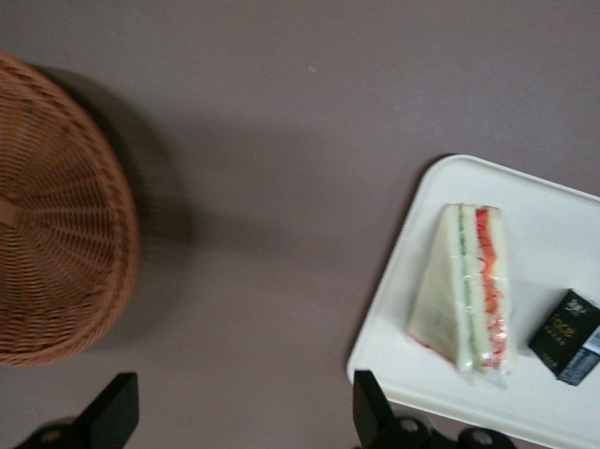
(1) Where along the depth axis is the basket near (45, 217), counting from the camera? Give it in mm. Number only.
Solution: 365
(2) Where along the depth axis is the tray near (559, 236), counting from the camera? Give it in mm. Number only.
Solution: 355
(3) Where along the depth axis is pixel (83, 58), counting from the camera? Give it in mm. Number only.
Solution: 337
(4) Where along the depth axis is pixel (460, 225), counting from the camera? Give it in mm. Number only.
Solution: 341
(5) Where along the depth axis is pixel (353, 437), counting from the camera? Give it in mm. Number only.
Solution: 433
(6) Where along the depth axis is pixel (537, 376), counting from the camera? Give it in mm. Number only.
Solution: 396
